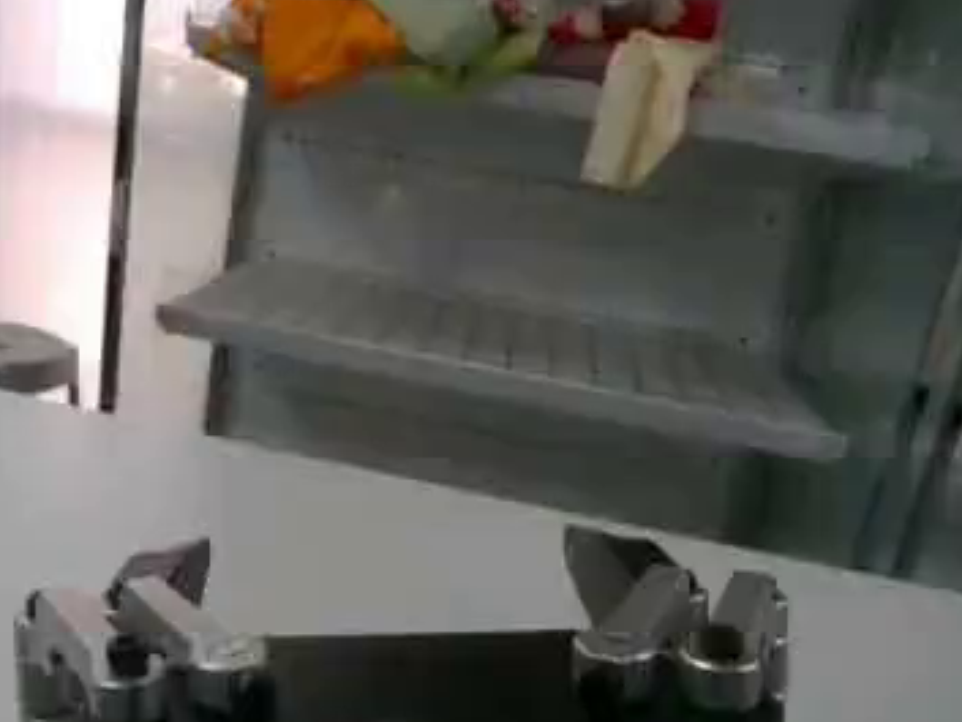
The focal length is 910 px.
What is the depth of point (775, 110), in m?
1.045
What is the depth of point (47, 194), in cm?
188.3
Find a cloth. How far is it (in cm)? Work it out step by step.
Position in the image: (639, 121)
Edges: (607, 187), (671, 39)
Apparent size = √((671 − 607)² + (187 − 39)²) = 161 px
True size ≈ 18.0 cm
Depth = focal length × true size / apparent size = 910 × 18.0 / 161 = 101.7 cm
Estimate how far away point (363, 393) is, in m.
1.565
